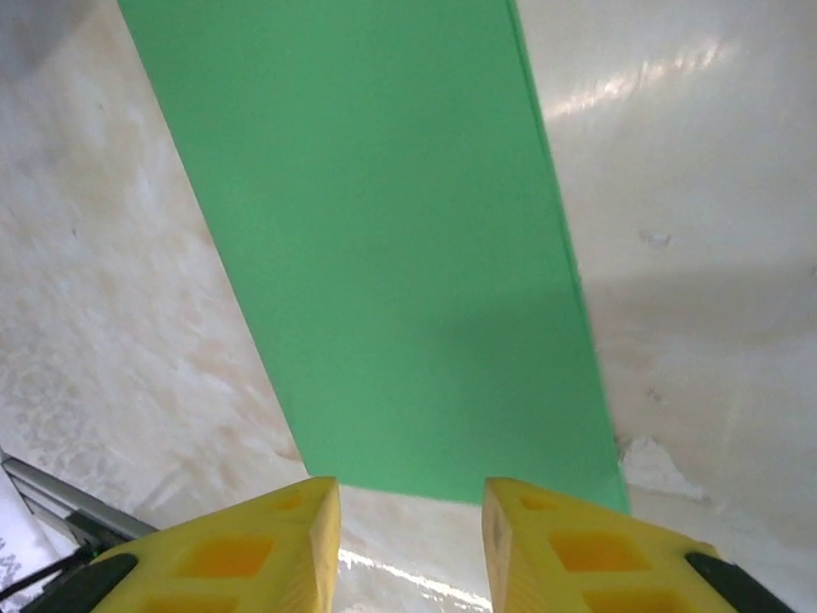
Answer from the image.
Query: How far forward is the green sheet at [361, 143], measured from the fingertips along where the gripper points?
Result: Something like 38 millimetres.
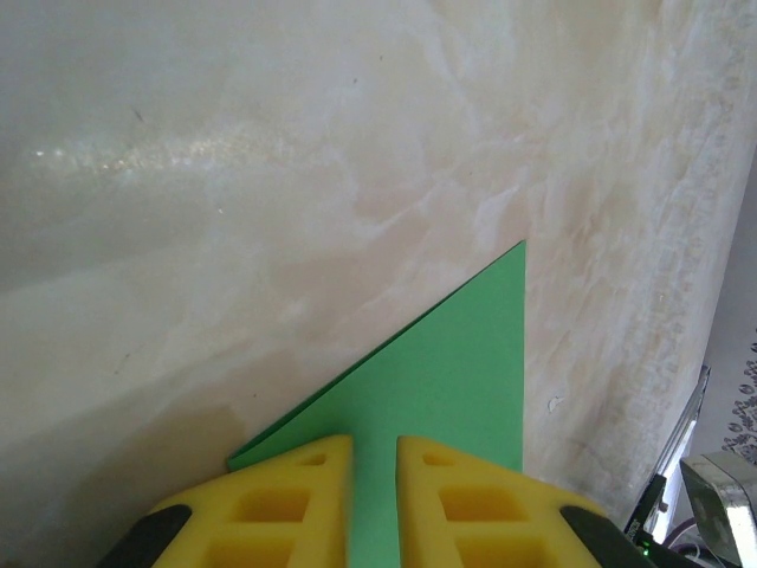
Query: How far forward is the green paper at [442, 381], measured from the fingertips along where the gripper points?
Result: Something like 26 millimetres.
